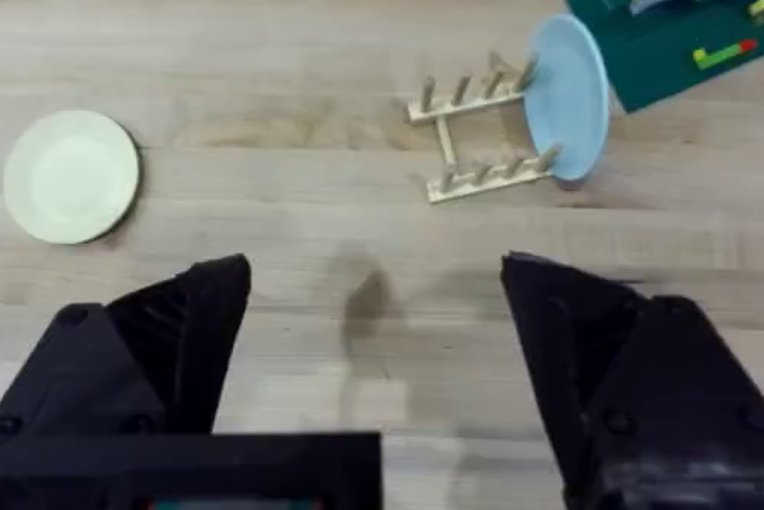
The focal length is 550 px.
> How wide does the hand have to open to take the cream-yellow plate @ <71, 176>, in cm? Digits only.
11.6
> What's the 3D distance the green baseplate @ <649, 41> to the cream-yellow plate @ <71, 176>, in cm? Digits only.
49.3
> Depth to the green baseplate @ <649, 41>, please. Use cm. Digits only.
45.6
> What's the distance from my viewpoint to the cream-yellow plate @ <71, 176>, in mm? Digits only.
463
